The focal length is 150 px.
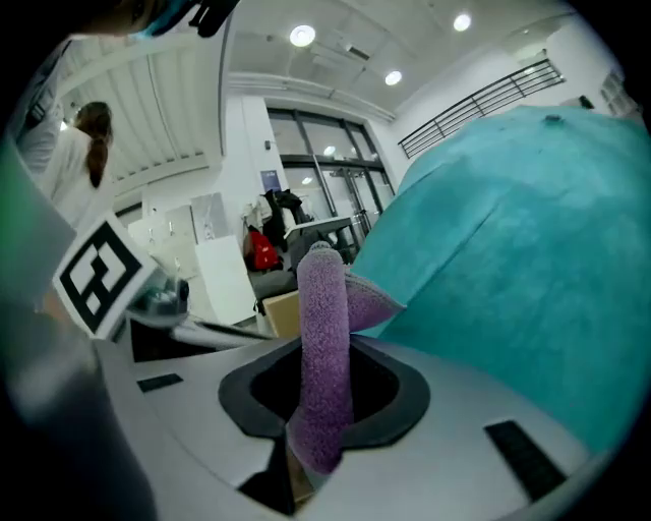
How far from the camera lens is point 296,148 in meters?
3.14

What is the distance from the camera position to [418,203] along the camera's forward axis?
17.7cm

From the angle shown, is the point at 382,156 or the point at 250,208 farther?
the point at 382,156

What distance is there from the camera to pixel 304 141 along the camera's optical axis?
10.657 ft

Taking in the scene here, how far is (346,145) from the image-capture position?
12.819ft

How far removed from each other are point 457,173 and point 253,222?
2277 millimetres

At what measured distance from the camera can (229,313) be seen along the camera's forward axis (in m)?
1.54

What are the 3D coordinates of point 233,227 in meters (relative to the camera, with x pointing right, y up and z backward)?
(-1.421, 0.456, -2.052)

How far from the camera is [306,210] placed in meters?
2.31

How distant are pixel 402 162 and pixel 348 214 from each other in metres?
3.35

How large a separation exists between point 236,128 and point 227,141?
1.329 feet

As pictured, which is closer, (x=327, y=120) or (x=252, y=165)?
(x=252, y=165)

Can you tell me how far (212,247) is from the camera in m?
1.54

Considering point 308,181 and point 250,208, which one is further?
point 308,181

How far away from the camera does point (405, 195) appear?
0.21 m

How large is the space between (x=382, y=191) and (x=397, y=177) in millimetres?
735

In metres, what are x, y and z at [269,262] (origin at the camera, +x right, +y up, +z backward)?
(-0.736, -0.050, -1.819)
